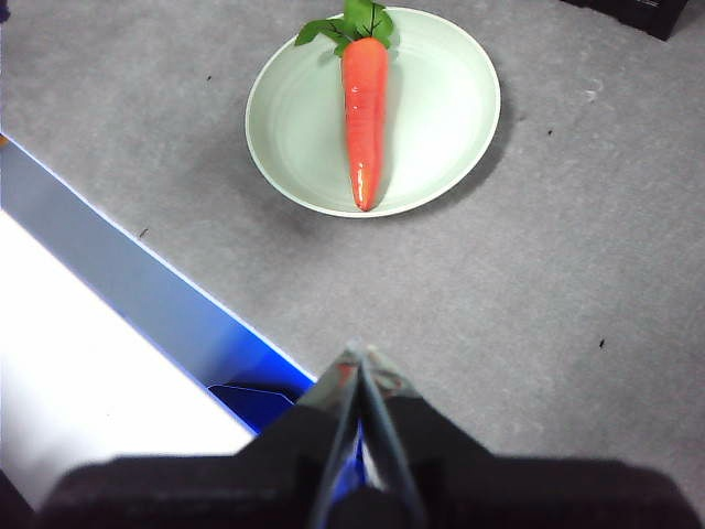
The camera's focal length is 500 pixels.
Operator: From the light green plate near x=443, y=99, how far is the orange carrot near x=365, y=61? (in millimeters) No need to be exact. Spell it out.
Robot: Seventy-one millimetres
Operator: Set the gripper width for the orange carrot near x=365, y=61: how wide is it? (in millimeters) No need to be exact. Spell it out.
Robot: Twenty-nine millimetres
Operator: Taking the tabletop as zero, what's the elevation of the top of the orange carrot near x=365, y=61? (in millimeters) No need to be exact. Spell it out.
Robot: Forty-two millimetres
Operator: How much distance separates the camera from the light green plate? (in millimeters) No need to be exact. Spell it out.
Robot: Four hundred two millimetres
